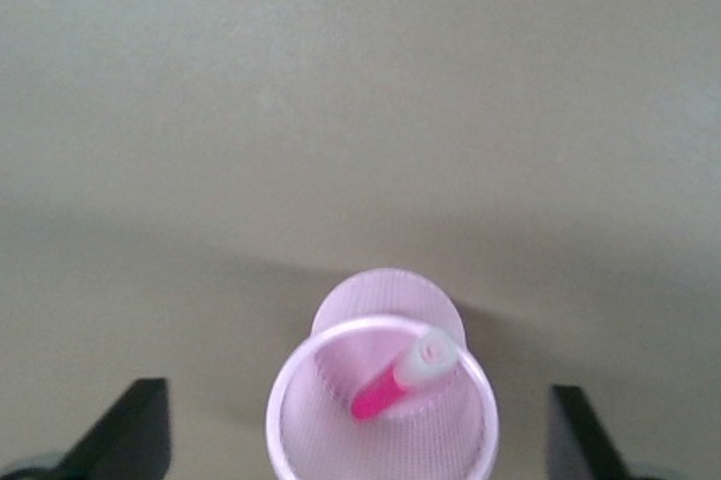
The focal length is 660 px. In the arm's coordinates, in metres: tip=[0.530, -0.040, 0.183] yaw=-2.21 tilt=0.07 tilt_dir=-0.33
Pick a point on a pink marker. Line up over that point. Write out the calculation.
Pink marker: at (399, 382)
Where the gripper would land: (379, 334)
Error right in the image ≈ 0.007 m
Error up in the image ≈ -0.022 m
Image right, in the arm's axes = (cos(yaw), sin(yaw)) = (cos(-2.21), sin(-2.21)) = (-0.597, -0.803)
Image up, in the arm's axes = (-sin(yaw), cos(yaw)) = (0.803, -0.597)
Move = error right · image right + error up · image up = 0.007 · (-0.597, -0.803) + (-0.022) · (0.803, -0.597) = (-0.022, 0.008) m
Target = tip + move = (0.530, -0.040) + (-0.022, 0.008) = (0.508, -0.032) m
Length of the move = √((-0.022)² + 0.008²) = 0.023 m
Lined up before the move (within 0.02 m)? 0.023 ≥ 0.02, so no
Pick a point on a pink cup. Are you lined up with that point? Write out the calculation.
Pink cup: at (307, 458)
Where the gripper would land: (379, 334)
Error right in the image ≈ -0.034 m
Error up in the image ≈ -0.060 m
Image right, in the arm's axes = (cos(yaw), sin(yaw)) = (cos(-2.21), sin(-2.21)) = (-0.597, -0.803)
Image up, in the arm's axes = (-sin(yaw), cos(yaw)) = (0.803, -0.597)
Move = error right · image right + error up · image up = -0.034 · (-0.597, -0.803) + (-0.060) · (0.803, -0.597) = (-0.028, 0.063) m
Target = tip + move = (0.530, -0.040) + (-0.028, 0.063) = (0.502, 0.023) m
Length of the move = √((-0.028)² + 0.063²) = 0.069 m
Lined up (within 0.02 m)? 0.069 ≥ 0.02, so no
